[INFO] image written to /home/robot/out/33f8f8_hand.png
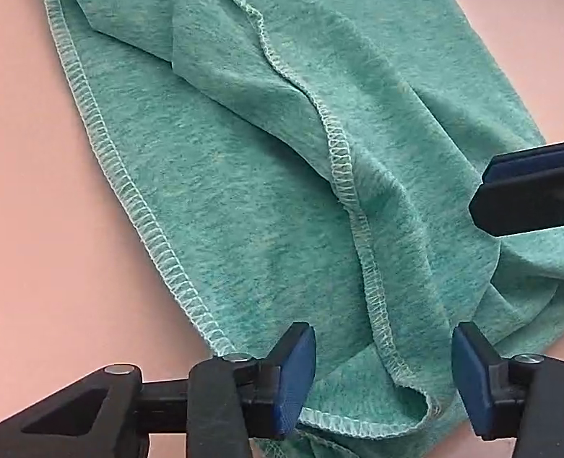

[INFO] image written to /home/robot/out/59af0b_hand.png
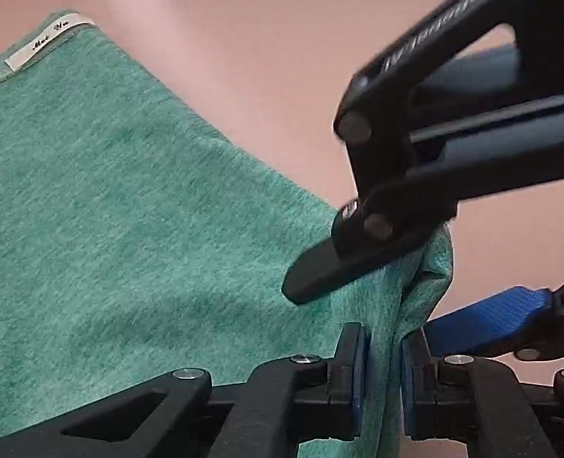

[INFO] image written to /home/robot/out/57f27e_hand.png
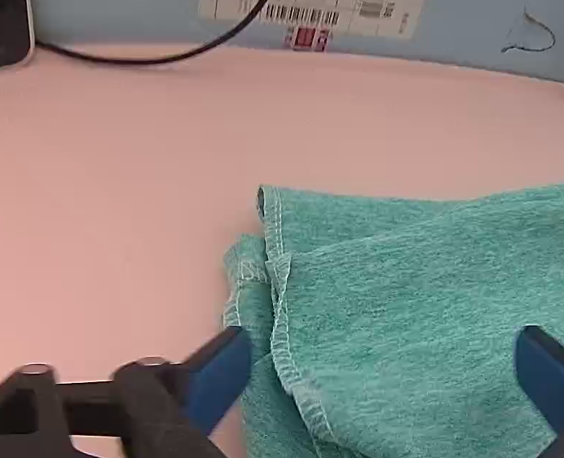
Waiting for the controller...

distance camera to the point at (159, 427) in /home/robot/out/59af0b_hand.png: 7.8 centimetres
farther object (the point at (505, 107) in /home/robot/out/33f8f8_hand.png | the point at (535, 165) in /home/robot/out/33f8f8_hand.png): The point at (505, 107) in /home/robot/out/33f8f8_hand.png
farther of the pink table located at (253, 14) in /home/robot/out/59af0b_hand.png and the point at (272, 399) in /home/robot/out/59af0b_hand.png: The pink table located at (253, 14) in /home/robot/out/59af0b_hand.png
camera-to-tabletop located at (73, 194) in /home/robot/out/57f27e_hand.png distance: 22.6 centimetres
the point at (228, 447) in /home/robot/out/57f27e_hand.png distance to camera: 16.9 centimetres
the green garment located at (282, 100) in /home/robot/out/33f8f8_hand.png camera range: 17.9 centimetres
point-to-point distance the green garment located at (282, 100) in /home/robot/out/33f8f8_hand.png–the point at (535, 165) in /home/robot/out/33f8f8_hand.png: 8.7 centimetres
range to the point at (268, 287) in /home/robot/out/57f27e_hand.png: 18.7 centimetres
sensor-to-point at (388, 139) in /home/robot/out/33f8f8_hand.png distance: 20.5 centimetres
